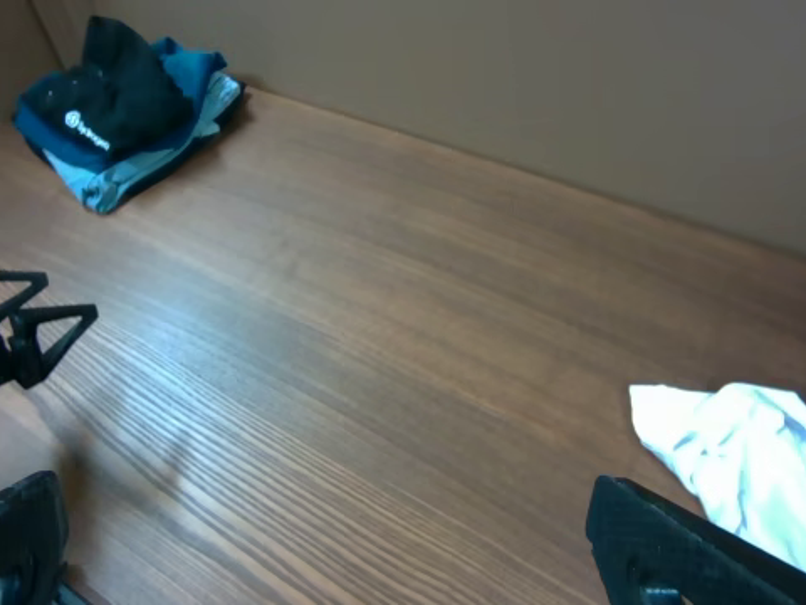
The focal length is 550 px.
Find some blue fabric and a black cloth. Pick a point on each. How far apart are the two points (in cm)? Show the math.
Blue fabric: at (193, 66), depth ≈ 83.3 cm
Black cloth: at (126, 98), depth ≈ 77.6 cm
Gap across the image ≈ 10.7 cm
Depth gap = 83.3 - 77.6 = 5.7 cm
Total distance = √(gap across the image² + depth gap²) = √(10.7² + 5.7²) = 12.1 cm
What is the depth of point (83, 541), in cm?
52.0
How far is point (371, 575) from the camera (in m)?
0.488
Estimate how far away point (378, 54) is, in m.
0.780
